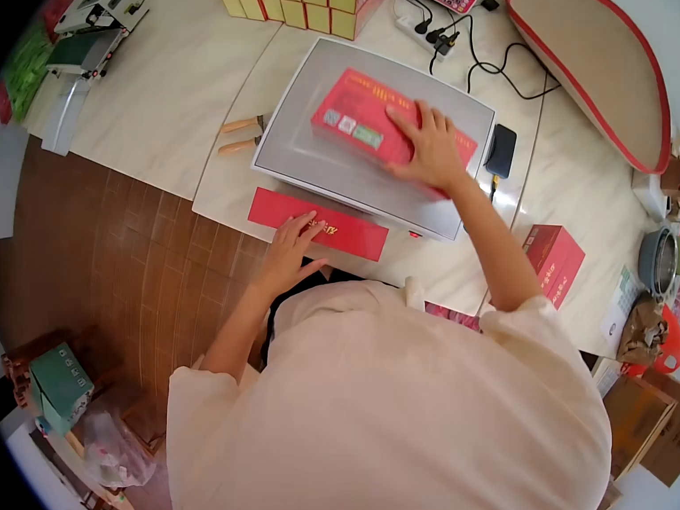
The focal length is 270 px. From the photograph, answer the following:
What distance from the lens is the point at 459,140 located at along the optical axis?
1.315ft

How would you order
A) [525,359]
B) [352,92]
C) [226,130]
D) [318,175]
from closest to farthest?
[525,359]
[352,92]
[318,175]
[226,130]

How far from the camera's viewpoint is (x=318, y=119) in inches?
15.50

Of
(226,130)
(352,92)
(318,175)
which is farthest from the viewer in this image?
(226,130)

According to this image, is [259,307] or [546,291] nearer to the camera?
[259,307]

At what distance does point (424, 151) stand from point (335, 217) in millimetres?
203

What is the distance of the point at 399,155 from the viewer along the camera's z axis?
40.1 cm

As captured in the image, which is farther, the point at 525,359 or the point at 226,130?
the point at 226,130

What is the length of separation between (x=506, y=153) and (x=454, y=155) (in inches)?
14.31

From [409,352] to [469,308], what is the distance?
50.2 cm

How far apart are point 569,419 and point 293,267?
1.387ft

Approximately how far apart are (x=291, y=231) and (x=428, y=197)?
252 millimetres

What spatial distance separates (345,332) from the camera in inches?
12.13

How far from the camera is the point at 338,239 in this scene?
499 mm

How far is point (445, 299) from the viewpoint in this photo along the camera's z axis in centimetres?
64.4

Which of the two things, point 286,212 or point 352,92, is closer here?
point 352,92

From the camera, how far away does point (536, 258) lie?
543mm

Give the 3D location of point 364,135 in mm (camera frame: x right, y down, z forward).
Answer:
(34, -186, 397)

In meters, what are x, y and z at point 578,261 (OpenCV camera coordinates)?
(0.613, 0.020, 0.509)

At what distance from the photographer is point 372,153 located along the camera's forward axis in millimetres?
403

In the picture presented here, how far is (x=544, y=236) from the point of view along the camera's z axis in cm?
54.3

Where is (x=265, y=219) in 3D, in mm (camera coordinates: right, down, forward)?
(-138, -64, 489)

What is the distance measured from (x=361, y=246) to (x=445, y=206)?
174 millimetres
